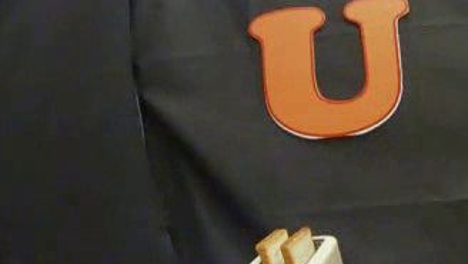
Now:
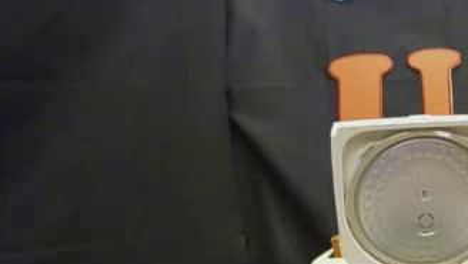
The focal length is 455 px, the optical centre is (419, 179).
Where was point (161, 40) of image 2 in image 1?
[52, 18]
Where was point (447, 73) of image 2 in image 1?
[392, 24]
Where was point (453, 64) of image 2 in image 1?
[399, 14]
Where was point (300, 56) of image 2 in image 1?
[216, 17]
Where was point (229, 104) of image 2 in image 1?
[138, 83]
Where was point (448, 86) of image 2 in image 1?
[395, 39]
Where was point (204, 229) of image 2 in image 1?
[122, 233]
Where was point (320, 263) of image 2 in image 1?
out of view
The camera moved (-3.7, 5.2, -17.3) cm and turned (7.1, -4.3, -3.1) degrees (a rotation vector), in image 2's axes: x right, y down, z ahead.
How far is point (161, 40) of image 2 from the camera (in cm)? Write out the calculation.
Match in image 1: (52, 18)
Lens distortion: too large to triangulate
Depth by eye: about 80.7 cm
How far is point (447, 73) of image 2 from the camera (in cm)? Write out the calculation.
Match in image 1: (392, 24)
Lens distortion: too large to triangulate
Depth by eye: about 99.9 cm
